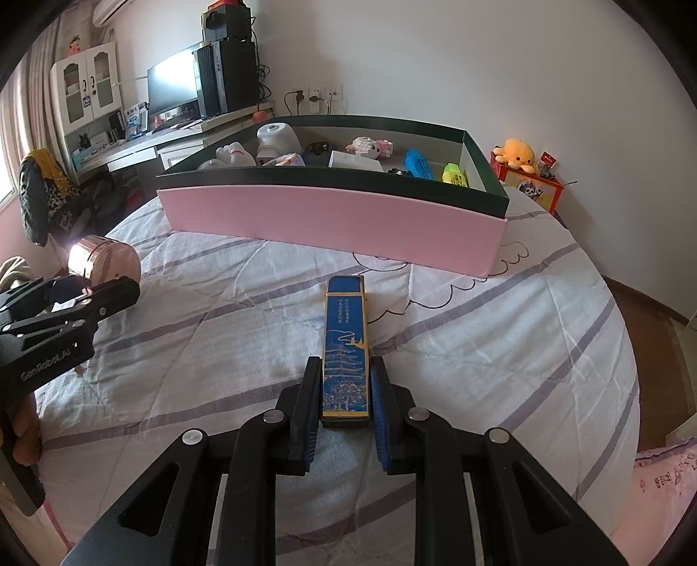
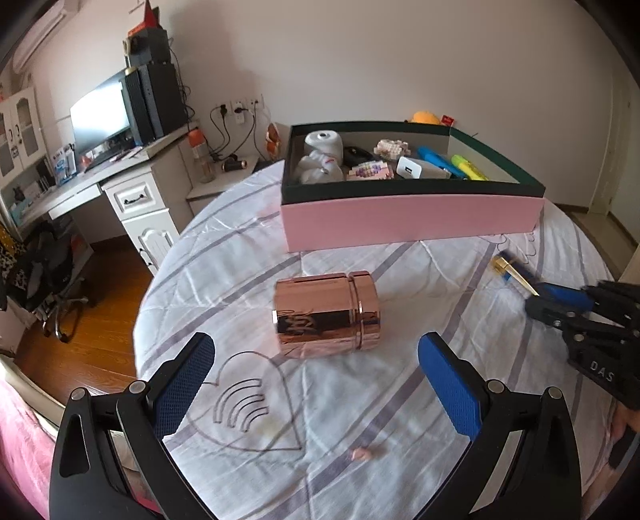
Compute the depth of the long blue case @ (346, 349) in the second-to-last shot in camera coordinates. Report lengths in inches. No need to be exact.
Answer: 4
